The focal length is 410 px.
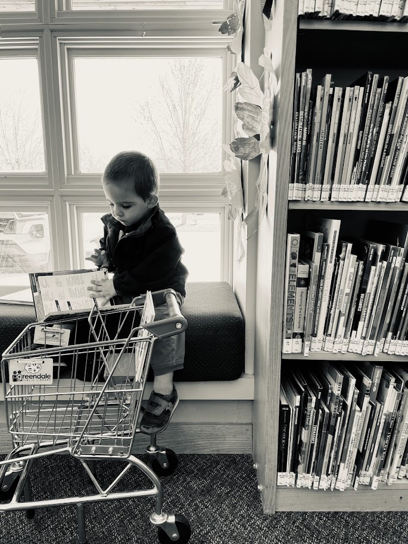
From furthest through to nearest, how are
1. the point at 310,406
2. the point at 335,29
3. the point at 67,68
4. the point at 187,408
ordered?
the point at 67,68, the point at 187,408, the point at 310,406, the point at 335,29

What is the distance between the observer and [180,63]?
1.96 metres

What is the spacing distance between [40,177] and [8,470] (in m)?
1.29

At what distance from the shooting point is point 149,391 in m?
1.59

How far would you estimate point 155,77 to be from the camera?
1.98 meters

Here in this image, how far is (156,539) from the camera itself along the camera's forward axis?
1257mm

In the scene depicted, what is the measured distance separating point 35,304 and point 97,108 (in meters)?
1.07

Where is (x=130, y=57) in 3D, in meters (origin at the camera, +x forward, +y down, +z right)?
(1.96, -1.02, -0.35)

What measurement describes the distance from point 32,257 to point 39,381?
3.79 ft

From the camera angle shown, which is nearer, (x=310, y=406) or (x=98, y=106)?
(x=310, y=406)

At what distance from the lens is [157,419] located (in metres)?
1.39

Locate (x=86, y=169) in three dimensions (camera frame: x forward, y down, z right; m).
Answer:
(2.04, -0.51, -0.58)

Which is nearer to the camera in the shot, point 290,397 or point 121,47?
point 290,397

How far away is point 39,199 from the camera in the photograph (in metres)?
2.01

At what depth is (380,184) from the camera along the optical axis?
122cm

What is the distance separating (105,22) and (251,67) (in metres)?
0.84

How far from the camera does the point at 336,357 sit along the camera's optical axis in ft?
4.24

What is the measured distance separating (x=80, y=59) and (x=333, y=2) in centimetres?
132

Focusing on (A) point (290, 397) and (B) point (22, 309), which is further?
(B) point (22, 309)

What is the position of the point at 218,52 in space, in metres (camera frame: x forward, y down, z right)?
(1.93, -1.03, 0.07)

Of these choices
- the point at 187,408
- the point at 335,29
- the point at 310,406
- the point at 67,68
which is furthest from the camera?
the point at 67,68

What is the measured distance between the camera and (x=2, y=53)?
1.95 m

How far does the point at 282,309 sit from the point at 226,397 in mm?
540
